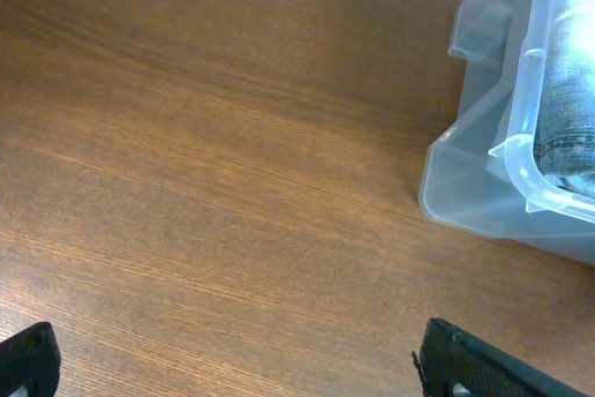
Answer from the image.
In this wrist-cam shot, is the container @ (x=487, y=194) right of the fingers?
Yep
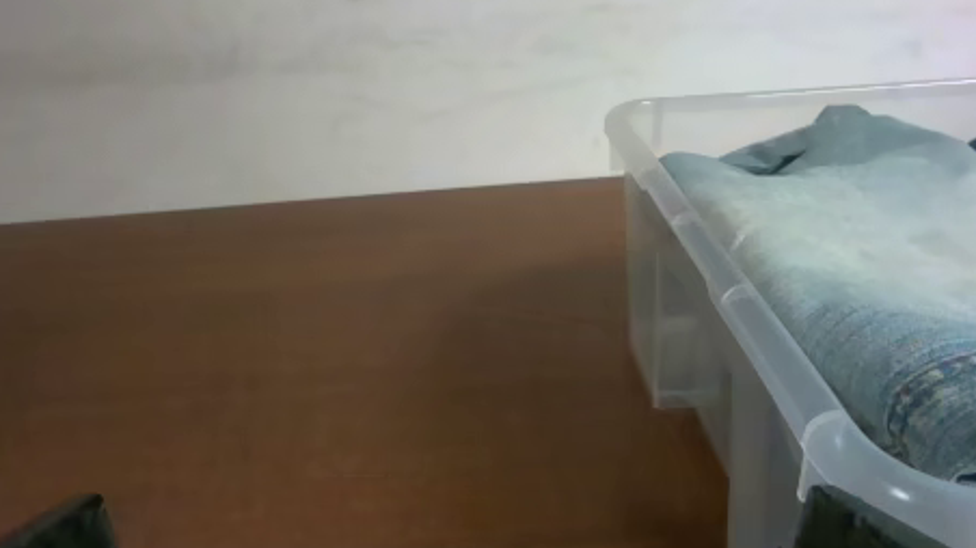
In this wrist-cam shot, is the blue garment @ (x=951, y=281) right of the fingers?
Yep
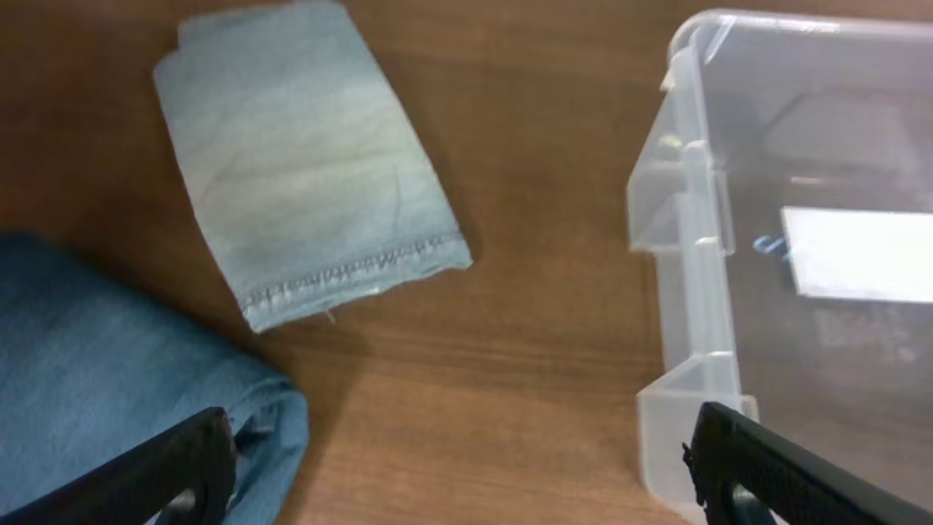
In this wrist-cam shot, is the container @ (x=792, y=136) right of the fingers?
Yep
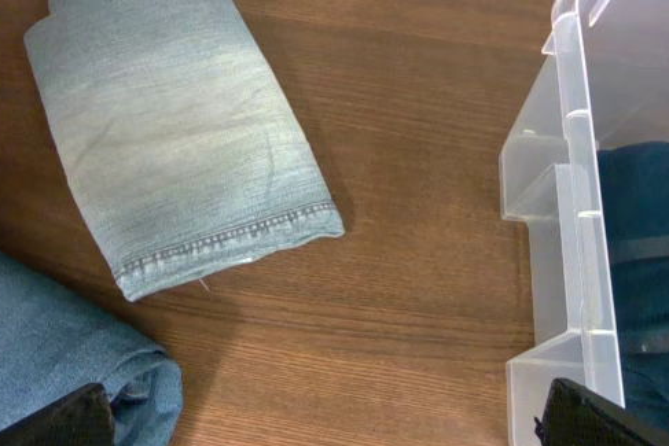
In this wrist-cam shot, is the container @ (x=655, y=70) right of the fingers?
Yep
